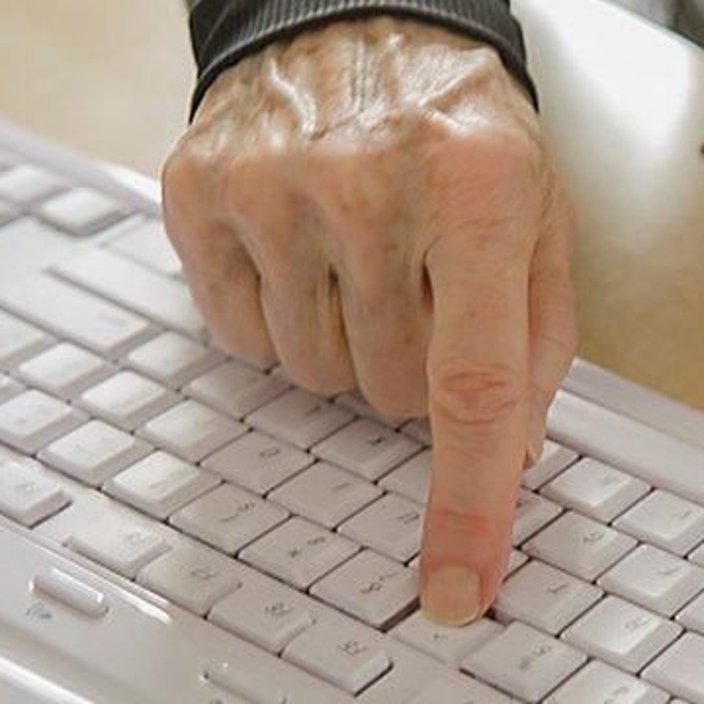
Which is further off, the spot at pixel x=587, y=24 or the shift key at x=75, y=313? Format: JSON
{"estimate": "spot at pixel x=587, y=24"}

Are the camera and the spot at pixel x=184, y=462 separated by more than 490 millimetres? Format: JSON
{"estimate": true}

what is distance of the spot at pixel x=12, y=354 to the camera
Use mm. Format: JSON
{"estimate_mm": 739}

How far does the spot at pixel x=253, y=568 lie from the point of view of this shot (mm)? Format: JSON
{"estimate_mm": 677}

Distance from the spot at pixel x=12, y=354 to the shift key at x=75, y=313 (mm)? Format: JSON
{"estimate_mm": 22}

